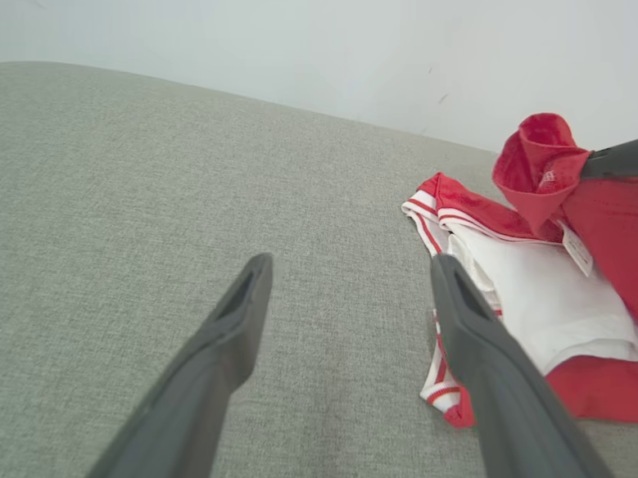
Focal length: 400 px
camera proximity pixel <42, 188> vs pixel <405, 89>: pixel <42, 188>
measured depth of pixel <606, 103> (cm): 56.4
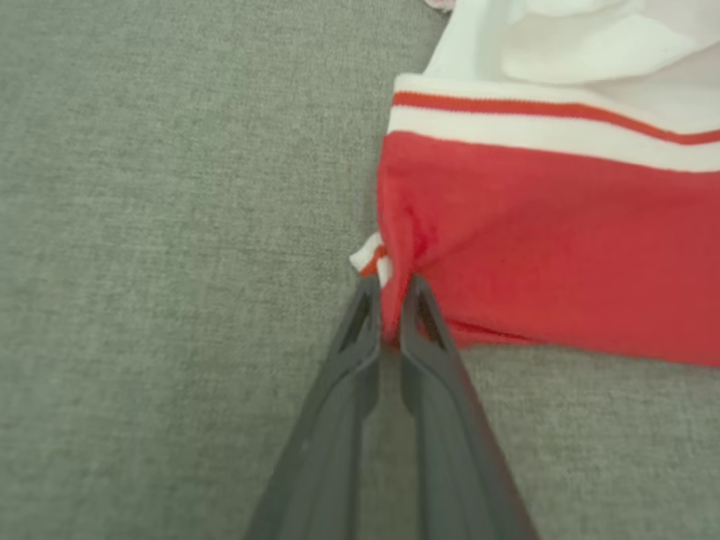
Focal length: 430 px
camera proximity pixel <122, 367> vs pixel <134, 22>: pixel <122, 367>
measured depth of pixel <432, 30> (cm): 14.2
